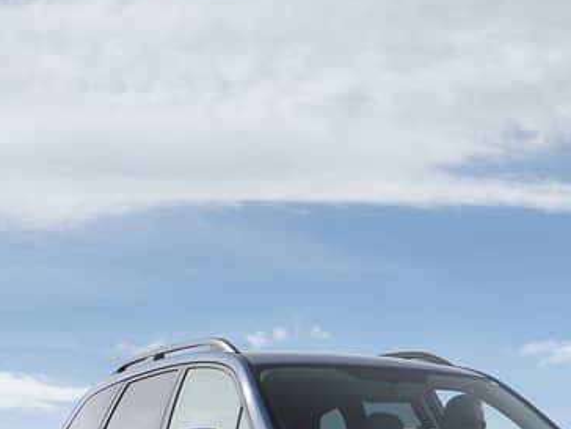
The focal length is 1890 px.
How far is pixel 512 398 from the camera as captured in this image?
36.6 ft

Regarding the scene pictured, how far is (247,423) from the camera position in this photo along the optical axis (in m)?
10.3

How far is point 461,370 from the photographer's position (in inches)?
448

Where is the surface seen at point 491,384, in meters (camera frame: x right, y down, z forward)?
(1.23, 1.01, 11.23)

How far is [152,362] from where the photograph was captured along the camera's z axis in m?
12.1

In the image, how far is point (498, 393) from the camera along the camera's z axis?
11.1 meters

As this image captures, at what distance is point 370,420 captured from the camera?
1032 centimetres

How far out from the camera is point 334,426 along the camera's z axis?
10.2 metres

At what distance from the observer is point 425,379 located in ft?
35.8

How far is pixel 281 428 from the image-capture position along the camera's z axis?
1011 cm

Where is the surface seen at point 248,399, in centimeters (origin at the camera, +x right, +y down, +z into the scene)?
(-20, 102, 1037)
